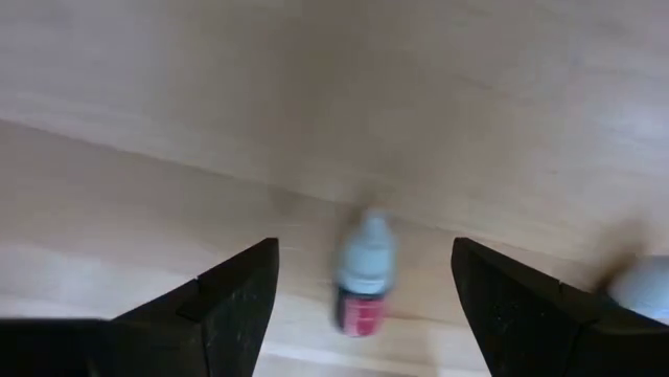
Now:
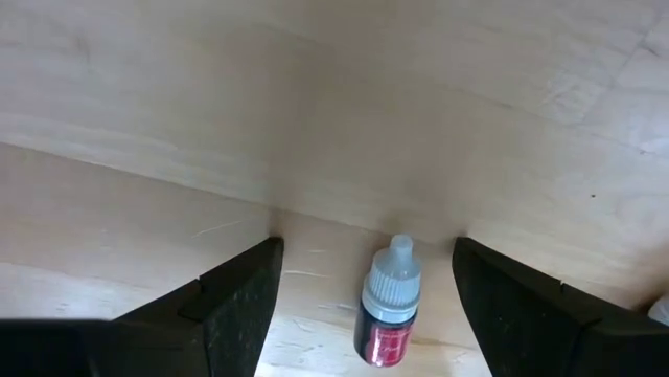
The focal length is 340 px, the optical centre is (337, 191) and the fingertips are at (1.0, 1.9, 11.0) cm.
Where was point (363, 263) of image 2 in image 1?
[337, 235]
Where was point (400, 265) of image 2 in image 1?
[374, 237]
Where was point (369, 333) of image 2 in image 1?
[344, 305]
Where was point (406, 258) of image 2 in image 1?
[379, 230]
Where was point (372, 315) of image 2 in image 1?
[347, 287]
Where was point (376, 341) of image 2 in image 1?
[351, 312]
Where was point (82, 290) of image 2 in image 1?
[77, 271]
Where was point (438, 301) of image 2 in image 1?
[413, 274]
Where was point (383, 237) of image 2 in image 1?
[355, 209]
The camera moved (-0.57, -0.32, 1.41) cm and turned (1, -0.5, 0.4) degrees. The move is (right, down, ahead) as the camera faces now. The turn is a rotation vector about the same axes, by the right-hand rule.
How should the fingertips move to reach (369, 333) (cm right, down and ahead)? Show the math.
In image 1: (344, 305)
Lens distortion: small
With the camera's turn undone = (344, 305) rotated by (-1, 0.5, -0.4) degrees = (348, 312)
Parallax in x = 348 − 369 = -21 px
Pixels from centre = 348 − 337 = 11 px
Depth = (focal length × move right − pixels from centre × move ahead) / parallax = (340 × (-0.57) − 11 × 1.41) / (-21) = (-193.8 − 15.51) / (-21) = -209.31 / (-21) = 10.0 cm
Right of the camera = (x − centre x) × depth / focal length = (369 − 337) × 10.0 / 340 = 0.9 cm
Down from the camera = (y − centre y) × depth / focal length = (333 − 191) × 10.0 / 340 = 4.2 cm
From the fingertips = (right, down, depth) − fingertips = (0.9, 4.2, 10.0) − (1.0, 1.9, 11.0) = (-0.1, 2.3, -1.0) cm
If I closed now, would that point be between the fingertips? no
